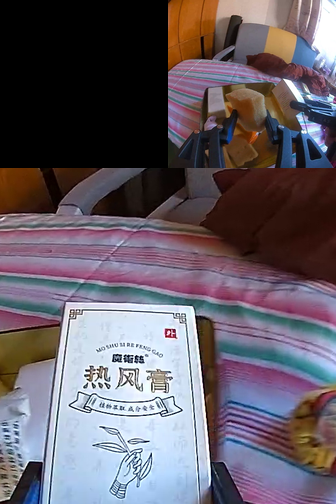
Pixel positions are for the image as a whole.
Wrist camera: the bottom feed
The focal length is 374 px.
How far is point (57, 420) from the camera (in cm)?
11.5
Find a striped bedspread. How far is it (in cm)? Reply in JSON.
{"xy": [279, 323], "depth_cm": 30.0}
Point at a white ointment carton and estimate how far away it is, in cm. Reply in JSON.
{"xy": [129, 432], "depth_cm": 11.4}
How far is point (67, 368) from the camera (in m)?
0.126
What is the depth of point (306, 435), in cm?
19.9
